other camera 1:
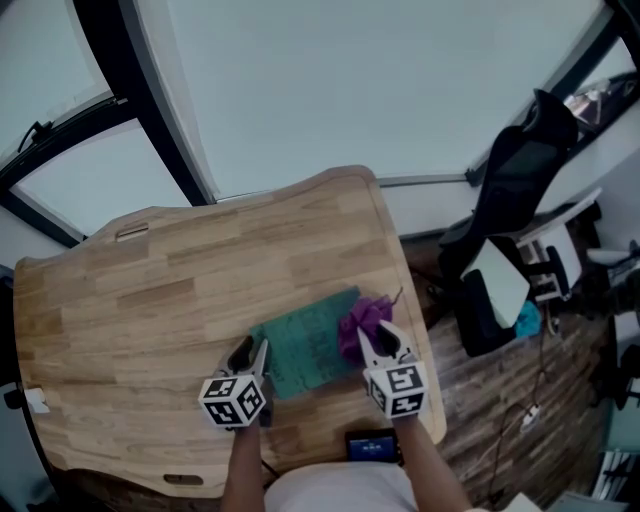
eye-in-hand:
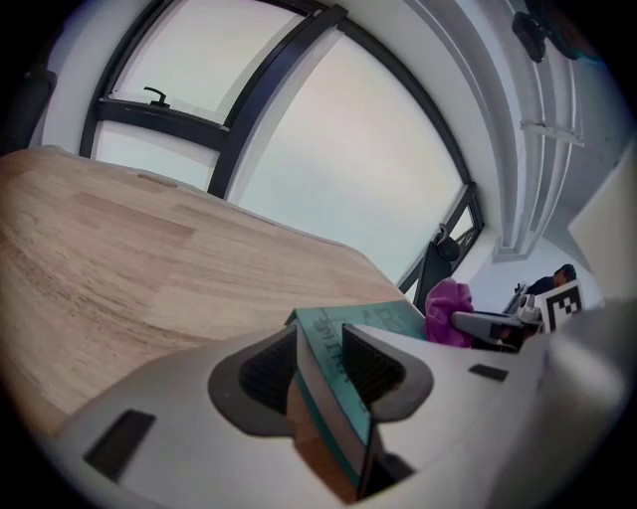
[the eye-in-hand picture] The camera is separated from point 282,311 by 15.9 centimeters.
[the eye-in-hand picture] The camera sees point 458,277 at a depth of 146.9 centimeters.
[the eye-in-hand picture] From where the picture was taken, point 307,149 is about 63.8 centimeters away.
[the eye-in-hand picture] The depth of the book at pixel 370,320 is 15.5 centimeters.
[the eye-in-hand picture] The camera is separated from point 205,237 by 18.9 centimeters.
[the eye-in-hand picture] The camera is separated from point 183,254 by 14.1 centimeters.
